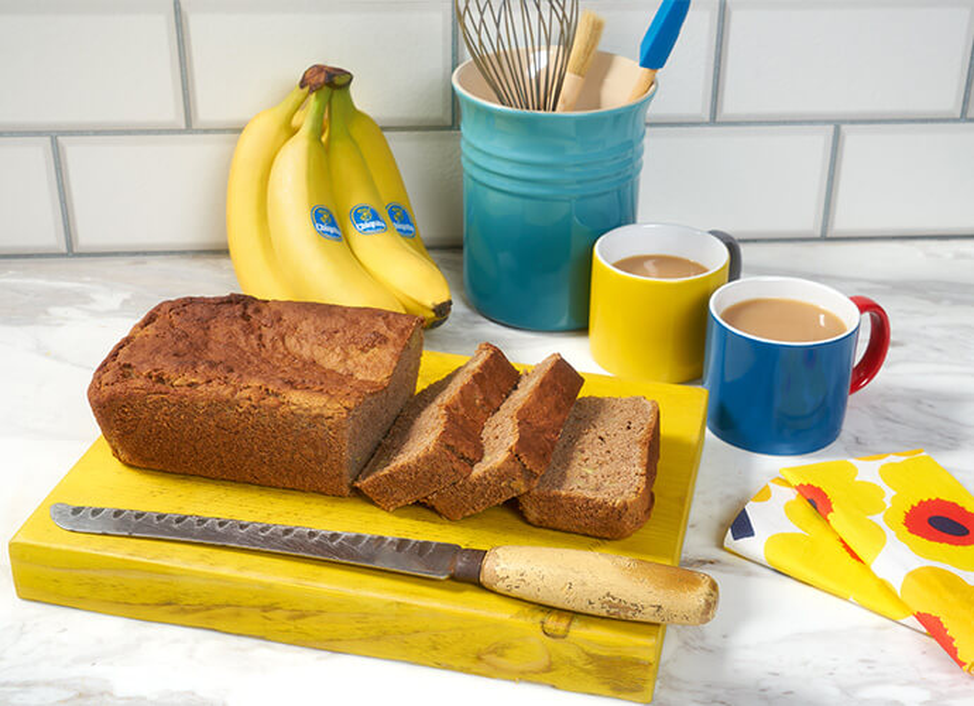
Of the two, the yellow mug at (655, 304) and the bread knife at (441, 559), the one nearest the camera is the bread knife.
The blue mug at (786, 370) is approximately 119 mm in width.
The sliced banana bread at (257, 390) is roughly 100 mm across.
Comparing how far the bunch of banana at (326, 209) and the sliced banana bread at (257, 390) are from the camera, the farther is the bunch of banana.
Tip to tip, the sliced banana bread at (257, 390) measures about 176 mm.
